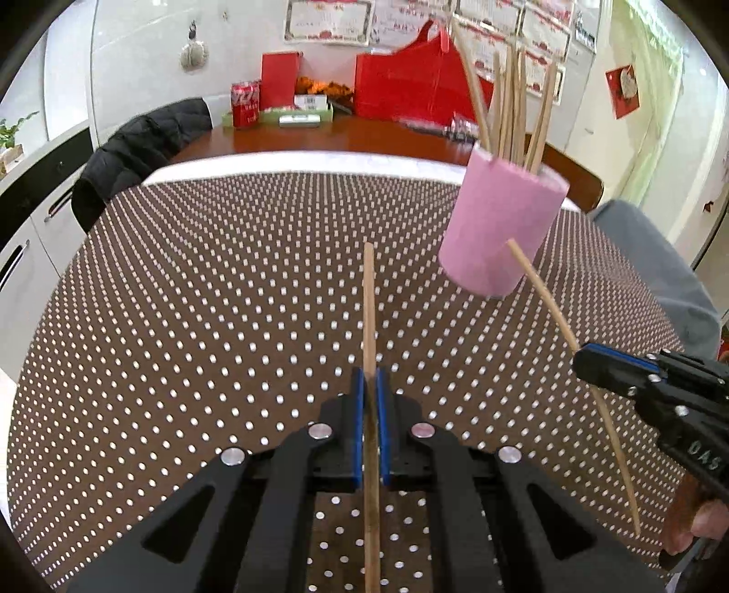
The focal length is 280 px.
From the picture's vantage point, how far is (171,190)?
0.28m

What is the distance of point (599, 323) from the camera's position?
8.71 inches

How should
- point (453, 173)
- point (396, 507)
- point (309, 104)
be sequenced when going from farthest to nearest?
1. point (309, 104)
2. point (453, 173)
3. point (396, 507)

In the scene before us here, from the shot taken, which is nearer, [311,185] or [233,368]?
[233,368]

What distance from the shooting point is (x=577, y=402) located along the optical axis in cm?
16.3

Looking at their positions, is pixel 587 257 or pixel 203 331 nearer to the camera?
pixel 203 331

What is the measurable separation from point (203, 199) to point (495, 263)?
0.32 meters

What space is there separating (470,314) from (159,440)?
23.1 cm

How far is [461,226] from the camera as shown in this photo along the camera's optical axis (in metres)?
0.20

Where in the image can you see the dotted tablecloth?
[205,296]

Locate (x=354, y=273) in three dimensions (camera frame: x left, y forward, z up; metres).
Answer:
(0.010, 0.220, 0.025)

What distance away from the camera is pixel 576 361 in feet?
0.39

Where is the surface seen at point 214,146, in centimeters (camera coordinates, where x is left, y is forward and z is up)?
(29.2, 41.7, 30.5)

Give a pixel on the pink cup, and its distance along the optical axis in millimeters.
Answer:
(501,228), 178 millimeters

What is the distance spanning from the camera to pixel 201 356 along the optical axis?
15.3 cm

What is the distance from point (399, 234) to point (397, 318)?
103mm

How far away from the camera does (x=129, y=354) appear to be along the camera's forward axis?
5.55 inches

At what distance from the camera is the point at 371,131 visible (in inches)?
21.68

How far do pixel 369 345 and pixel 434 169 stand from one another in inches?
14.41
